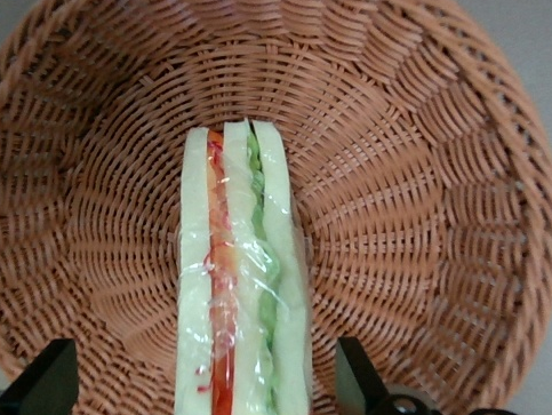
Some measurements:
[INFO] distance between the spot at pixel (122, 398) and the spot at pixel (236, 80) (inches): 7.7
[INFO] the spot at pixel (96, 57) depth estimate (inches): 8.7
[INFO] far object the spot at pixel (13, 133) vs the spot at pixel (535, 378): spot at pixel (535, 378)
[INFO] est. distance the spot at pixel (63, 286) to the spot at pixel (392, 352) (inches): 7.8
